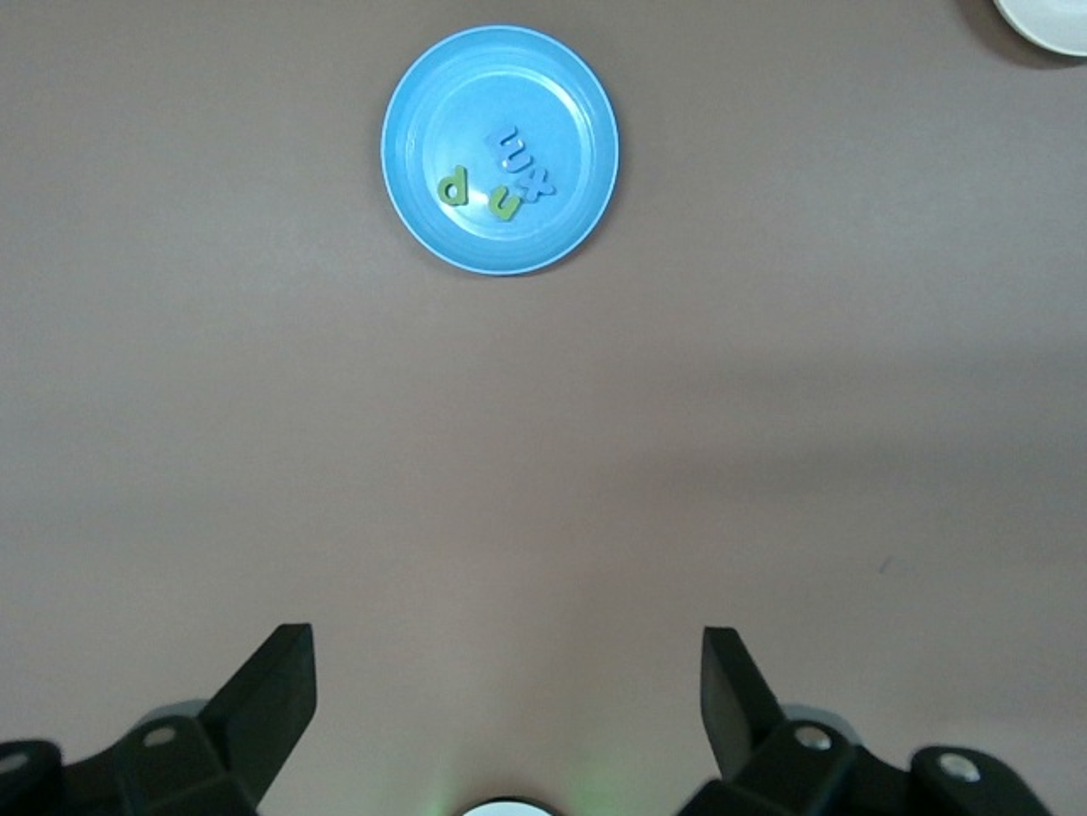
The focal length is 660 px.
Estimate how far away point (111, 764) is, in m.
0.101
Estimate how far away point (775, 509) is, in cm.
62.7
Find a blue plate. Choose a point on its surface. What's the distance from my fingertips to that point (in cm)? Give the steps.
Where the fingertips would meet: pixel (507, 664), depth ≈ 16.4 cm
Blue plate: pixel (500, 136), depth ≈ 56.2 cm
Forward = object depth − fingertip depth = 56.2 − 16.4 = 39.8 cm
Right of the fingertips ≈ -3.1 cm
Down from the fingertips ≈ -30.1 cm
Total distance = √(forward² + right² + down²) = √(39.8² + (-3.1)² + (-30.1)²) = 50.0 cm
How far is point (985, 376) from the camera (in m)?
0.602
